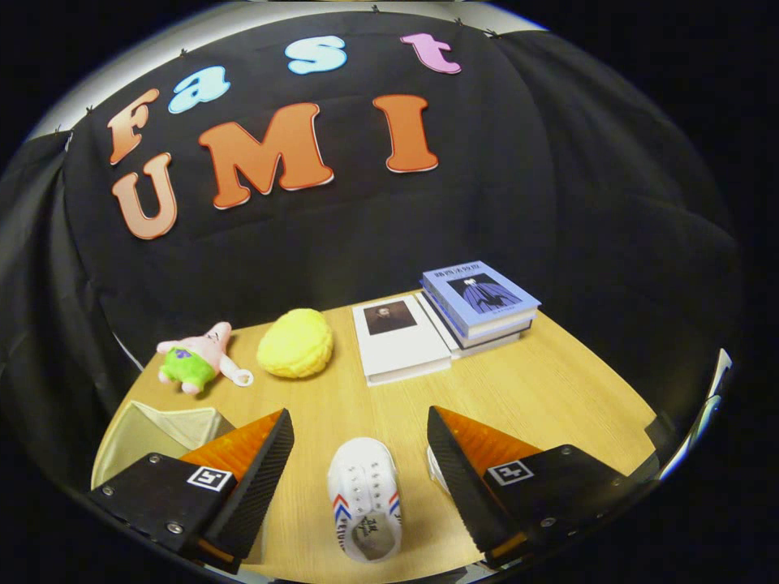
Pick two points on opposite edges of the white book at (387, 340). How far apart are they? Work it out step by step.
Physical size ≈ 15.2 cm
Edges: (359, 347), (435, 330)
Size in the image = sqrt((435 - 359)^2 + (347 - 330)^2) = 78 px
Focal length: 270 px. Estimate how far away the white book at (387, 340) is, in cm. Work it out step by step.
Depth = focal length * physical size / size in the image = 270 * 15.2 / 78 = 52.6 cm
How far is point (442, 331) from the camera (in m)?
0.49
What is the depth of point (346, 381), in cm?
46.9
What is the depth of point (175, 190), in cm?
59.8
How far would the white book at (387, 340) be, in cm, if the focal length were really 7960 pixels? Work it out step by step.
Depth = focal length * physical size / size in the image = 7960 * 15.2 / 78 = 1551.2 cm
